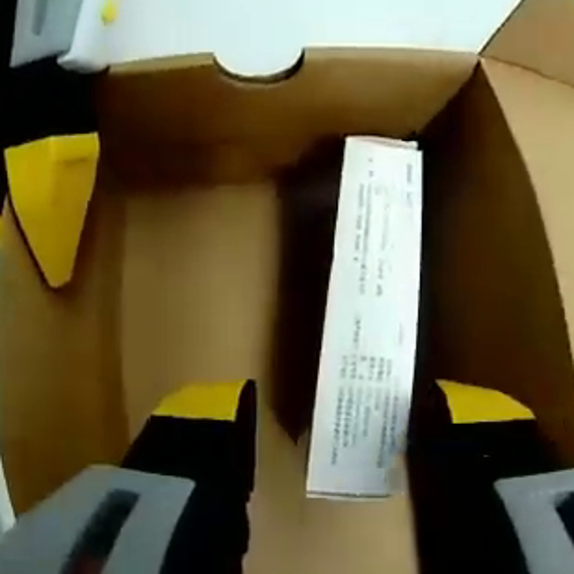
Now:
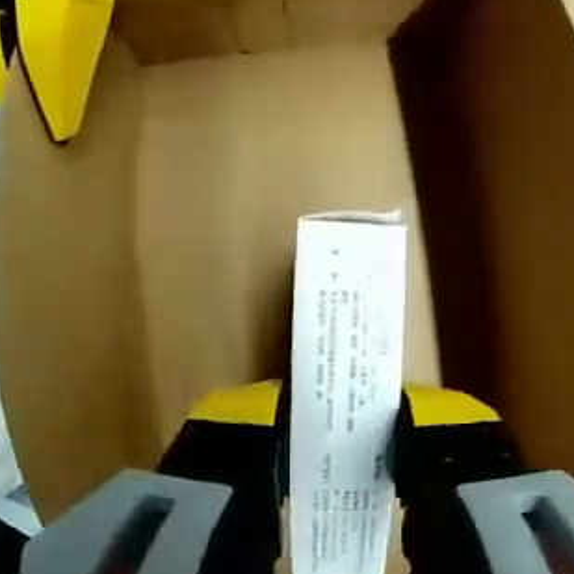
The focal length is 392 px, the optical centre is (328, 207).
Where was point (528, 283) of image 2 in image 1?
hidden
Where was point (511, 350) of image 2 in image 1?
hidden
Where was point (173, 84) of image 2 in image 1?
[158, 210]
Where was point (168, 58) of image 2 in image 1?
[153, 183]
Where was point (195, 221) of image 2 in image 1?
[180, 346]
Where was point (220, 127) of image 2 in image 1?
[202, 258]
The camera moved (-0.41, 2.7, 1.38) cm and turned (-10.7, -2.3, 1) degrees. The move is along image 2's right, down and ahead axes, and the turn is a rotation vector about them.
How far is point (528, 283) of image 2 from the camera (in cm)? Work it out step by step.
In image 1: hidden, so can't triangulate
Depth by eye ≈ 12.7 cm
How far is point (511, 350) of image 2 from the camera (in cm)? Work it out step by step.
In image 1: hidden, so can't triangulate
Depth by eye ≈ 13.7 cm
